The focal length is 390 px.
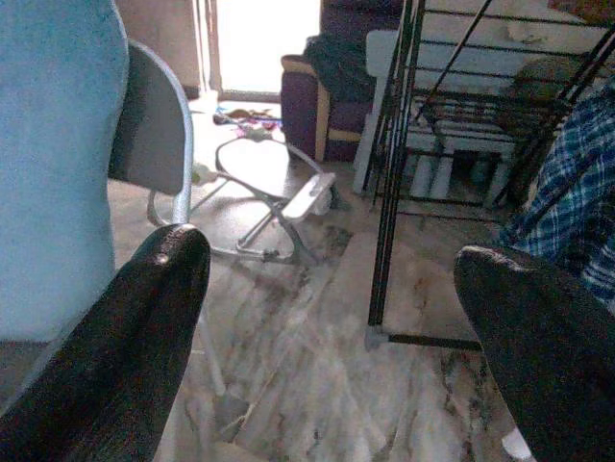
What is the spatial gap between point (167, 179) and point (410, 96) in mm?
586

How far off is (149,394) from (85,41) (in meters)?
0.457

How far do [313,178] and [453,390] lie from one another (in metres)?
0.754

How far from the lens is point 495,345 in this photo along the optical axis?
84 mm

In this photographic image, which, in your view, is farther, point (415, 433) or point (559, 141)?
point (415, 433)

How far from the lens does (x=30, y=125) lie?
0.405 metres

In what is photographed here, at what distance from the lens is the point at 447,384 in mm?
897

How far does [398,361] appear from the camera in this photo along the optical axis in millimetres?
940

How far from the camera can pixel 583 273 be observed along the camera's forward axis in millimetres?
362

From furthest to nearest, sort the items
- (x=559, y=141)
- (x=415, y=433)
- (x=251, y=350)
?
(x=251, y=350) > (x=415, y=433) > (x=559, y=141)

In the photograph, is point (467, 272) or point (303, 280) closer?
point (467, 272)

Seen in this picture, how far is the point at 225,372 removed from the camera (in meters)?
0.883

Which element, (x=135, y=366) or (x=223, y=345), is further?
(x=223, y=345)

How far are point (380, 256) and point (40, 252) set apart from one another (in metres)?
0.664

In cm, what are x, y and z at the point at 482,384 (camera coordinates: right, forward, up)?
(40.2, 90.3, -35.3)

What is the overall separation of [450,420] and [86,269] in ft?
2.491

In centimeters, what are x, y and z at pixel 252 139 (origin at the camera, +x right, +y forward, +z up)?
(-20.3, 137.4, 32.6)

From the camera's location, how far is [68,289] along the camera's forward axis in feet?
1.508

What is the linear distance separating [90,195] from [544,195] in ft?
1.608

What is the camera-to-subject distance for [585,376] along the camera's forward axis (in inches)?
2.37

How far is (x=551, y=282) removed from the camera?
7.4cm

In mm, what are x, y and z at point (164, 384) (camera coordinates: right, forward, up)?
(-27, 74, -29)

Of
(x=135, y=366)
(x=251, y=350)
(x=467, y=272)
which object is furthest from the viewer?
(x=251, y=350)
